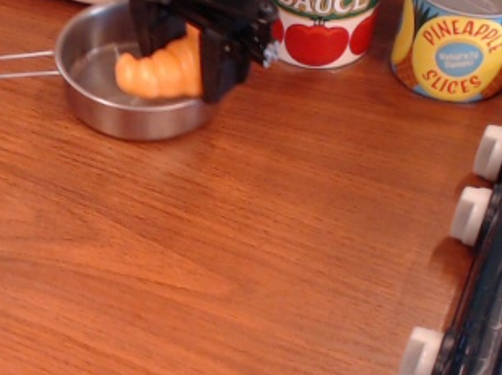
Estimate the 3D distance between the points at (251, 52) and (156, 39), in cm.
6.8
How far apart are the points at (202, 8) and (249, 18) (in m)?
0.037
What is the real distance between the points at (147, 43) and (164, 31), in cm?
1.3
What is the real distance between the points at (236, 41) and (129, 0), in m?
0.066
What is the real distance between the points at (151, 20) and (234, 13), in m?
0.055
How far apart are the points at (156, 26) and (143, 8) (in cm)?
1.9
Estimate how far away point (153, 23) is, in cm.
50.8
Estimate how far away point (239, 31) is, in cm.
46.3
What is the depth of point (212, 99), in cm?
50.3
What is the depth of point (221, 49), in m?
0.467
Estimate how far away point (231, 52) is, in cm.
46.9
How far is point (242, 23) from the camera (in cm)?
46.1
